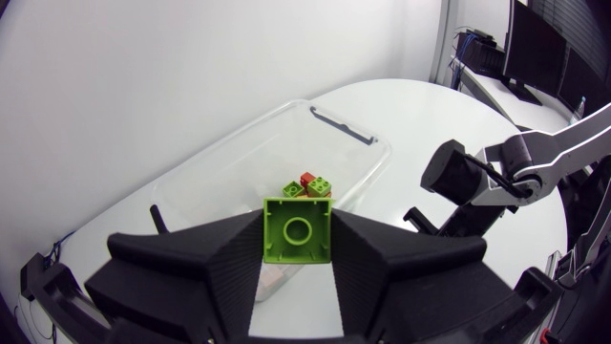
how far away is the green brick at (x=297, y=229) from the camera in this shot
I need it in cm. No need to be exact. Just the number.
10
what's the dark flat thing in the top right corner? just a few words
a computer monitor
What is the distance between the camera and the spot at pixel (x=246, y=174) in cm? No need to be exact. Just the number.
35
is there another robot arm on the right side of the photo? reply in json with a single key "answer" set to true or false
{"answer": true}
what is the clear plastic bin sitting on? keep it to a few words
a white table
